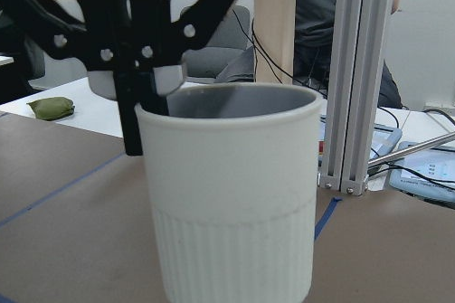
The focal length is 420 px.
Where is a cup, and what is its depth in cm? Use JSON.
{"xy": [232, 155], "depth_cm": 17.6}
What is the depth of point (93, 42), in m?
0.182
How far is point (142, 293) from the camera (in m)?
0.455
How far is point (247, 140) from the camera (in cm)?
17.4
